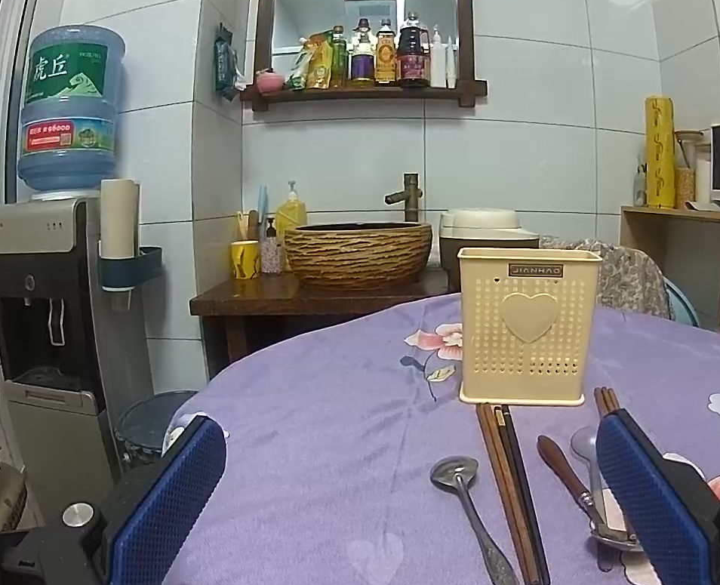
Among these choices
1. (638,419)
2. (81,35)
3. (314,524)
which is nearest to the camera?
(314,524)

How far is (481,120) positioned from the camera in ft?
4.53

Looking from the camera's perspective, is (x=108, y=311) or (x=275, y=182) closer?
(x=108, y=311)

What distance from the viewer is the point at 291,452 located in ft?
1.25

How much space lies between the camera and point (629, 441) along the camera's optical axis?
84 mm

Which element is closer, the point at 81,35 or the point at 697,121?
the point at 81,35

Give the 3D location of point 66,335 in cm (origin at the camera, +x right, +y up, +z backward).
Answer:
(-64.8, -9.5, -86.7)

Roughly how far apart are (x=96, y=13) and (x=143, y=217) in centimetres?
62.9

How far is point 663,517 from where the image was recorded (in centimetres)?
6.6

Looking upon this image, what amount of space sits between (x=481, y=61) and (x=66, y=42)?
4.012ft

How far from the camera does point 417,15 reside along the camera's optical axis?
132.6 centimetres

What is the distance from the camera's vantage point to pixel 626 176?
4.530 ft

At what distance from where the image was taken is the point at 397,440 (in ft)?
1.30

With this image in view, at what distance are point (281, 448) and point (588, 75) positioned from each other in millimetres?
1537

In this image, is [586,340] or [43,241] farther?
[43,241]

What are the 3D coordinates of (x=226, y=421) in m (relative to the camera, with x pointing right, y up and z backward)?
(-0.134, -0.127, -0.434)

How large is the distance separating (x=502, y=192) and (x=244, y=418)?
122.0 centimetres

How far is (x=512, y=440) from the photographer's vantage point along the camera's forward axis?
0.37 meters

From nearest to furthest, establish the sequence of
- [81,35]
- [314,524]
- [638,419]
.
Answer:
[314,524]
[638,419]
[81,35]

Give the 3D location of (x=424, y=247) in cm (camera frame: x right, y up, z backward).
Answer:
(15.8, 11.2, -113.1)

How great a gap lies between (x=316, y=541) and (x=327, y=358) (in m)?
0.35

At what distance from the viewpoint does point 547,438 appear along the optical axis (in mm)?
355

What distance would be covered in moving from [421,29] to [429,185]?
0.50 m
